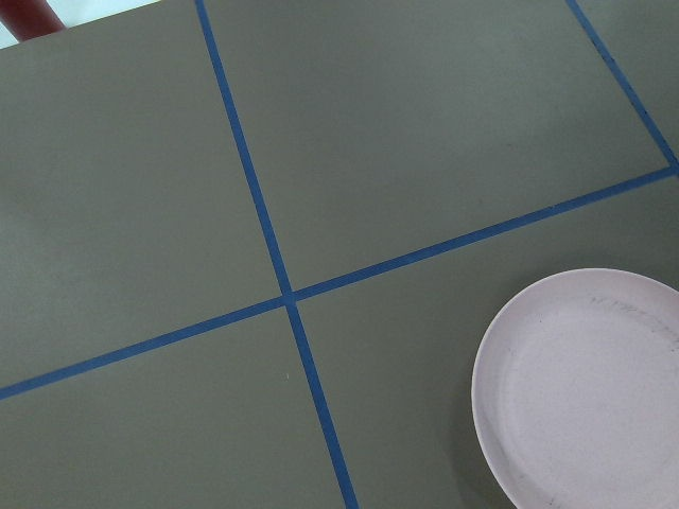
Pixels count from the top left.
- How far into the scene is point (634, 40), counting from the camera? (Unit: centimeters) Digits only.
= 54.3
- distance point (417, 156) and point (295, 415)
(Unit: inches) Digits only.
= 11.2
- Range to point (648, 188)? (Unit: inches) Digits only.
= 19.2
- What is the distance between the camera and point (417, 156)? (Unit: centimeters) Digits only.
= 51.3
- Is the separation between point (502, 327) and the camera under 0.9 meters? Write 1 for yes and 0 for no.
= 1
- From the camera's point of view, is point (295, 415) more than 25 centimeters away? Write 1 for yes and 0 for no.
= 1
